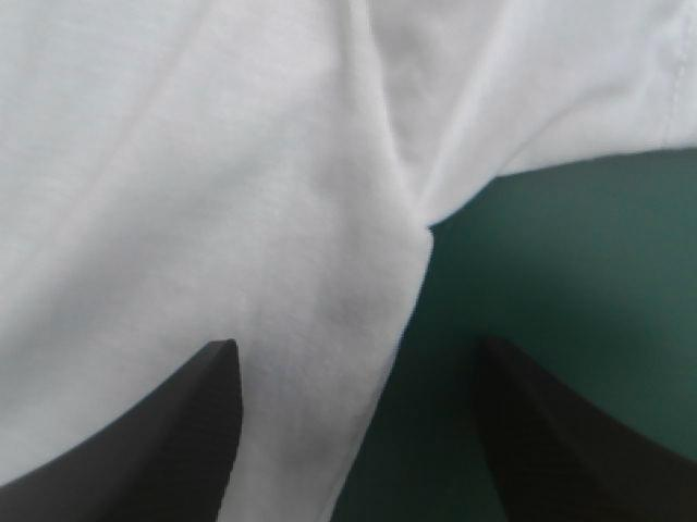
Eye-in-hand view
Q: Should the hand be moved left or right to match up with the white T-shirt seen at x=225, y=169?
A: left
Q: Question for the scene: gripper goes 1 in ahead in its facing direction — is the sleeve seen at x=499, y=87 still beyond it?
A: no
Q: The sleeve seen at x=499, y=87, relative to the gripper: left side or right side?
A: right
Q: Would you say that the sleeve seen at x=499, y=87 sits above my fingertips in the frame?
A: yes
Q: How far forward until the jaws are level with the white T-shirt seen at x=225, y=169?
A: 0.7 in
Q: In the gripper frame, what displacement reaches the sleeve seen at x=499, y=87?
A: right by 1.2 in / up by 2.5 in / forward by 0.5 in
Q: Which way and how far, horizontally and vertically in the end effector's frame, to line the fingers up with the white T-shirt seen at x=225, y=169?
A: left by 1.2 in / up by 1.7 in
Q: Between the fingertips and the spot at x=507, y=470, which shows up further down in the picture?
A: the spot at x=507, y=470
